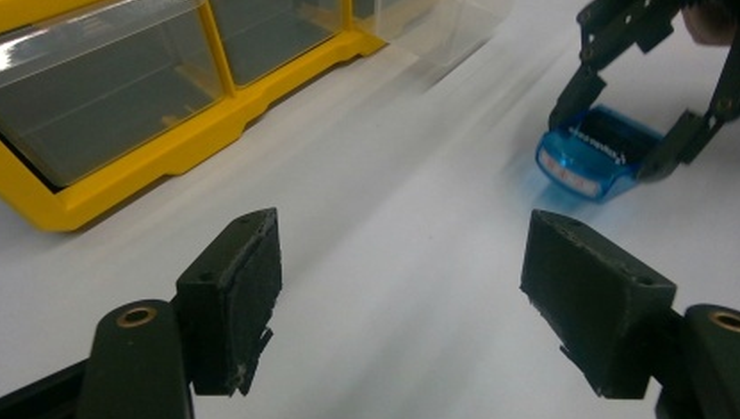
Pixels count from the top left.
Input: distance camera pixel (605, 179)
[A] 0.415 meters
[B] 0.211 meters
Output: [B]
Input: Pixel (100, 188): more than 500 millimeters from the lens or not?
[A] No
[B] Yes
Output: [A]
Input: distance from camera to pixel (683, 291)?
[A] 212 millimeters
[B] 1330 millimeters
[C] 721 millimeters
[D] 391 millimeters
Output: [A]
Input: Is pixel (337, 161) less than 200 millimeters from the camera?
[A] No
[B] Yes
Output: [A]
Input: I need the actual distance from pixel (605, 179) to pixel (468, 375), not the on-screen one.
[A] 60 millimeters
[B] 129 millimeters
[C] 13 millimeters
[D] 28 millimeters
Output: [B]
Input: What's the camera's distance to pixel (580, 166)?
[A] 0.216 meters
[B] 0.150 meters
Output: [A]
